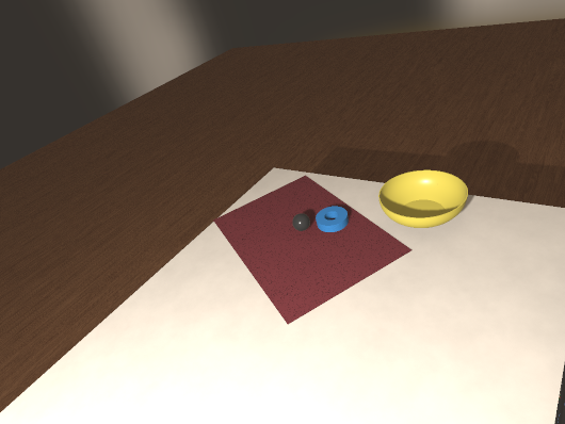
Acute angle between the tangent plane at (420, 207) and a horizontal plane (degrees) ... 0 deg
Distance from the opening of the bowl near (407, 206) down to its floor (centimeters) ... 5.2 cm
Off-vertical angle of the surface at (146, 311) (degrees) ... 90 deg
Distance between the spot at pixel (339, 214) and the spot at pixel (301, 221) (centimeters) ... 8.8 cm
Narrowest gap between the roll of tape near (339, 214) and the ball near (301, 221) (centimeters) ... 1.4 cm
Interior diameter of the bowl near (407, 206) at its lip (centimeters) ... 16.8 cm
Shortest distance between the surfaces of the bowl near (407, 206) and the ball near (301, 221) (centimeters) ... 15.7 cm
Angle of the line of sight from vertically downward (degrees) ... 56 deg
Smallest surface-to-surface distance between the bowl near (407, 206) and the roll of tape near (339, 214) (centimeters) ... 7.6 cm
